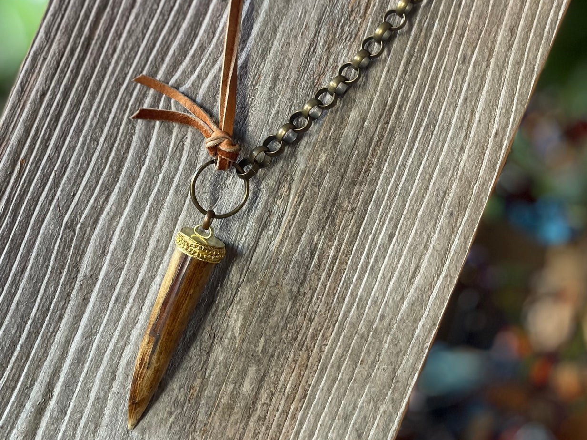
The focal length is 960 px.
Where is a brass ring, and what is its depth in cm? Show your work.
Location: (207, 210)
Edges: (190, 182), (244, 204)
Size in pixels = √((244 - 190)² + (204 - 182)²) = 58 px
True size ≈ 1.5 cm
Distance from the camera = focal length × true size / size in pixels = 960 × 1.5 / 58 = 24.8 cm
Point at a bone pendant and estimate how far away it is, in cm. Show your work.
Location: (172, 313)
Edges: (128, 425), (201, 235)
Size in pixels = √((201 - 128)² + (425 - 235)²) = 204 px
True size ≈ 5.2 cm
Distance from the camera = focal length × true size / size in pixels = 960 × 5.2 / 204 = 24.5 cm
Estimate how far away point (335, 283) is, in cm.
24.7
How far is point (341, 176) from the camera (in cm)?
25.0
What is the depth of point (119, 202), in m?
0.25
